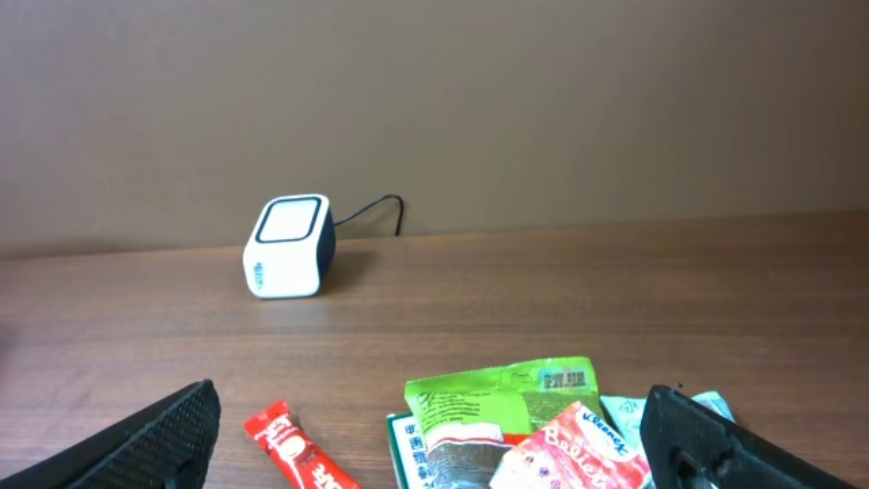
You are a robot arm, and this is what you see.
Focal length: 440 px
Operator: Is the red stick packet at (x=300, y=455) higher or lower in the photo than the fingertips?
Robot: Lower.
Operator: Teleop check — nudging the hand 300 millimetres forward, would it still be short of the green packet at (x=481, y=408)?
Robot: No.
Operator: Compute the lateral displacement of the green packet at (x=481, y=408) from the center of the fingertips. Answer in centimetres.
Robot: 3.1 centimetres to the right.
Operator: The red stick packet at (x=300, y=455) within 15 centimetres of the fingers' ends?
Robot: No.
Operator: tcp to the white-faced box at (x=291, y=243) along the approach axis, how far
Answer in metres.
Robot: 0.386 metres.
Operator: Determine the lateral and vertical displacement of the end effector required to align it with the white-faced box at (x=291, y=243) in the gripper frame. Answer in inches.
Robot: 6.4 inches to the left; 5.5 inches down.
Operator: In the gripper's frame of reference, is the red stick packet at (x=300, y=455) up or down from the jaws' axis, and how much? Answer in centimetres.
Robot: 18.1 centimetres down.
